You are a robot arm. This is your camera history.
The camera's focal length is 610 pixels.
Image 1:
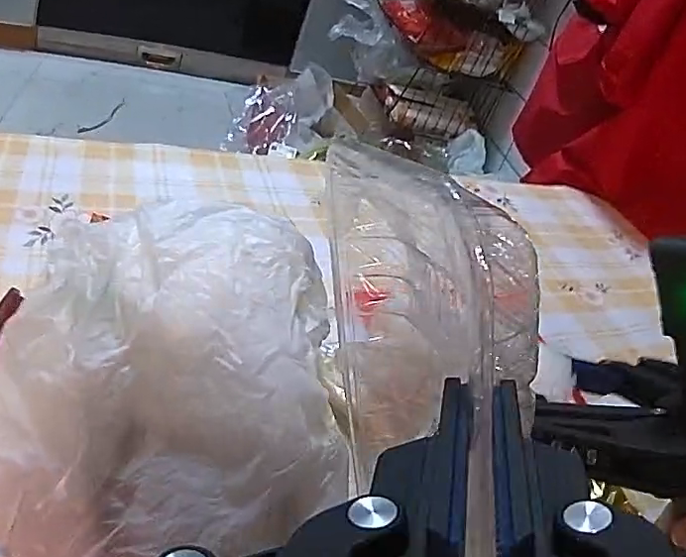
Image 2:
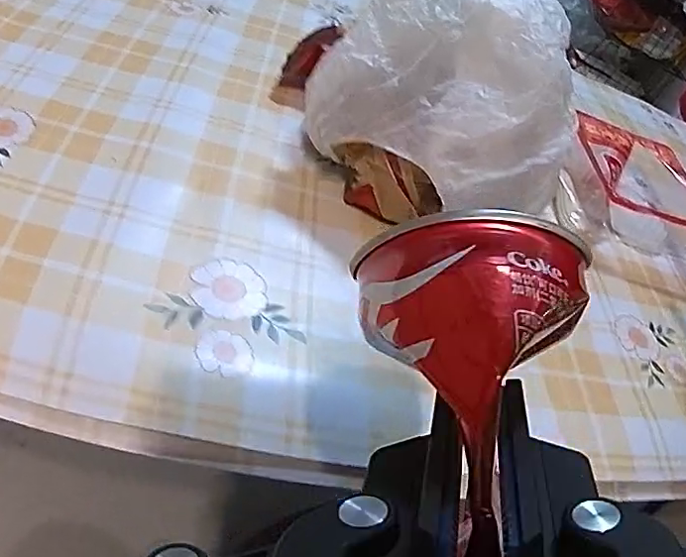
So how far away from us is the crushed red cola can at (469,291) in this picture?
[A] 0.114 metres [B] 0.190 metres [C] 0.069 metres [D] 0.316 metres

[A]

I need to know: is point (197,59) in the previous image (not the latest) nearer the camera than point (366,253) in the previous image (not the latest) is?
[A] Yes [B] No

[B]

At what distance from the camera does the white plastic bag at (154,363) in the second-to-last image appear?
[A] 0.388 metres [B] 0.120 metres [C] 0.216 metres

[C]

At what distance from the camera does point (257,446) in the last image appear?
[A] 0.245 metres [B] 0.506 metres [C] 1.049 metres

[A]

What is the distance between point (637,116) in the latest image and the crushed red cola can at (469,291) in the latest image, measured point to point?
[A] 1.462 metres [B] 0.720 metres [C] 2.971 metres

[B]

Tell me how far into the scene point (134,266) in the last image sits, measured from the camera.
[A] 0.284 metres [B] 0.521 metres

[A]

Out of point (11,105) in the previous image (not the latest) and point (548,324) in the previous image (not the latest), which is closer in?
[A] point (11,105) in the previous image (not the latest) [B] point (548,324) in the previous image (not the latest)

[B]

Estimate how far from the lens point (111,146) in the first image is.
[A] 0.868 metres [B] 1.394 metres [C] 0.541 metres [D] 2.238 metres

[C]

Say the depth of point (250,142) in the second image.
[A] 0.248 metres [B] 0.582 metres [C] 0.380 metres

[C]

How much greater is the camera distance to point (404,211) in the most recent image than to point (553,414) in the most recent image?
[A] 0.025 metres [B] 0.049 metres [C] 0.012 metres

[B]

